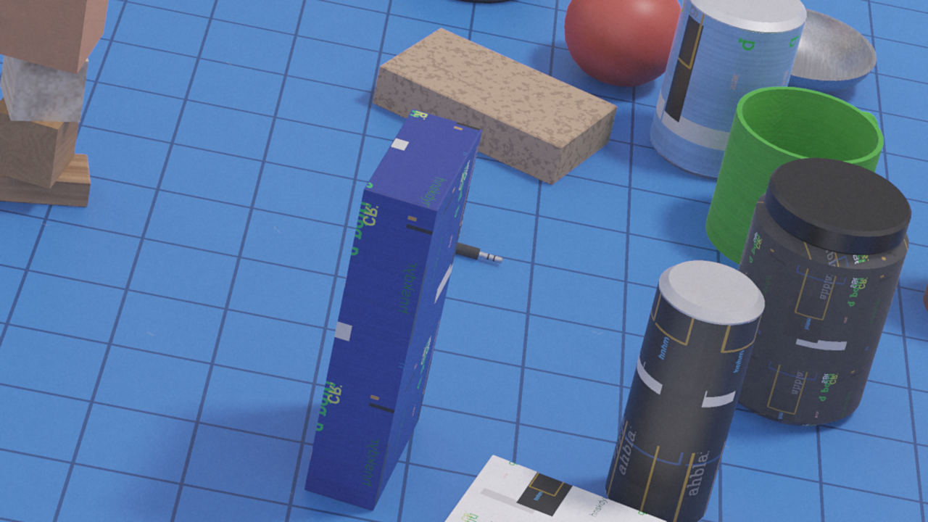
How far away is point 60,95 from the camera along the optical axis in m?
1.645

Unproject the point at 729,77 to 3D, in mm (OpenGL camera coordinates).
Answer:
(158, 110, -1811)

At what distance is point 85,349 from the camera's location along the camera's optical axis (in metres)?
1.575

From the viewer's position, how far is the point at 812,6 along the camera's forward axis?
82.11 inches

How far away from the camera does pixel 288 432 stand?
5.071ft

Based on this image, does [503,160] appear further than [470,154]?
Yes

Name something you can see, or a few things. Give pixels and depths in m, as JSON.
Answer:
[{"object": "can", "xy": [720, 74], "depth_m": 1.811}, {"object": "jar", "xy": [821, 287], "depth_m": 1.586}]

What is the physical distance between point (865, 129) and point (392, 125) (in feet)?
0.930

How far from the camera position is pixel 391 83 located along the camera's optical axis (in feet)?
6.035

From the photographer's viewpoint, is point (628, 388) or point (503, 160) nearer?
point (628, 388)

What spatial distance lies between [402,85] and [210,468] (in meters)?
0.399

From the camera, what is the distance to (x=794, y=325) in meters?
1.601

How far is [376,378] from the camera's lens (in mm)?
1463

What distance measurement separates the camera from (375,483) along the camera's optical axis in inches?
58.79

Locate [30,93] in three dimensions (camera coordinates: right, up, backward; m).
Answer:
(-0.234, 0.090, -1.640)

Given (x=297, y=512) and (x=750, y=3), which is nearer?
(x=297, y=512)

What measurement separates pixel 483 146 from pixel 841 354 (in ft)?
1.008

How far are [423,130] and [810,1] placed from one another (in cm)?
68.3
